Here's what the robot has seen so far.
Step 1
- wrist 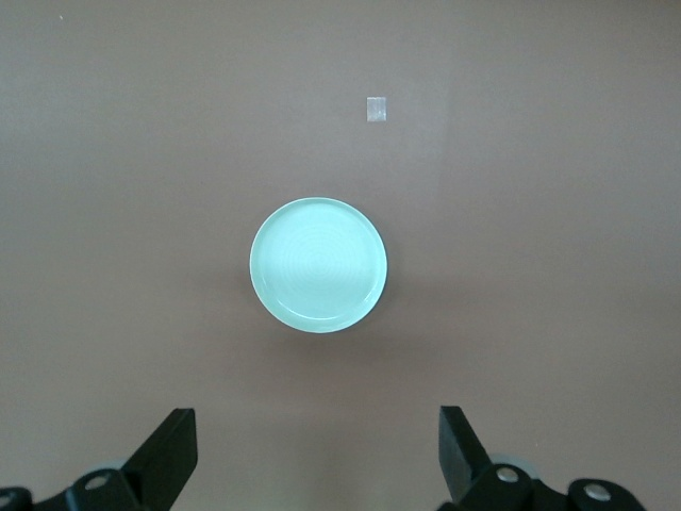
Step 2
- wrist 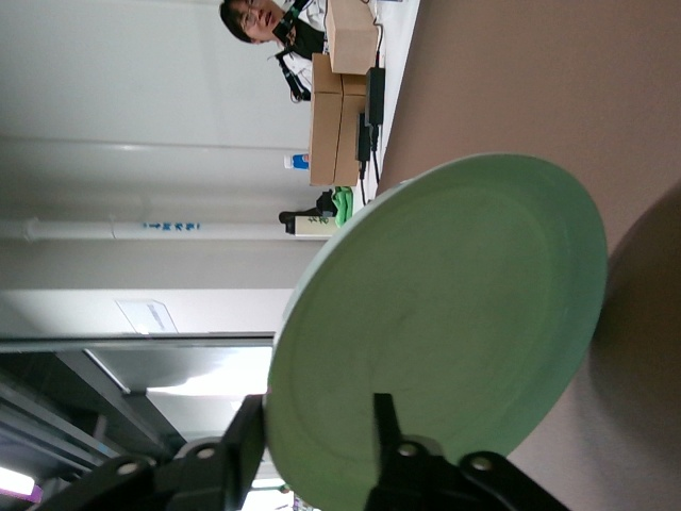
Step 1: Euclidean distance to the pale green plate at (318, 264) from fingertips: 407 mm
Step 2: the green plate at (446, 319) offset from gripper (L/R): 56 mm to the right
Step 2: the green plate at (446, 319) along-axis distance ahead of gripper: 23 mm
